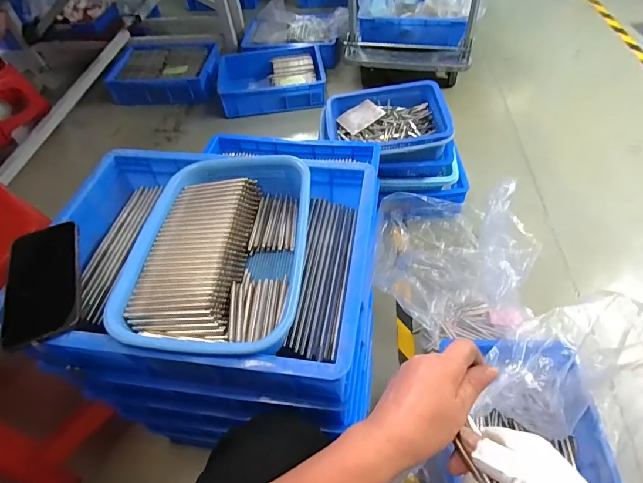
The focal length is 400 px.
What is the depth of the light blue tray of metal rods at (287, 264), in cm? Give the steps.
Edge pixels: (107, 299), (299, 299)
Actual size ≈ 24.5 cm
Size in pixels = 299 - 107 = 192 px
Distance = focal length × actual size / size in pixels = 400 × 24.5 / 192 = 51.0 cm
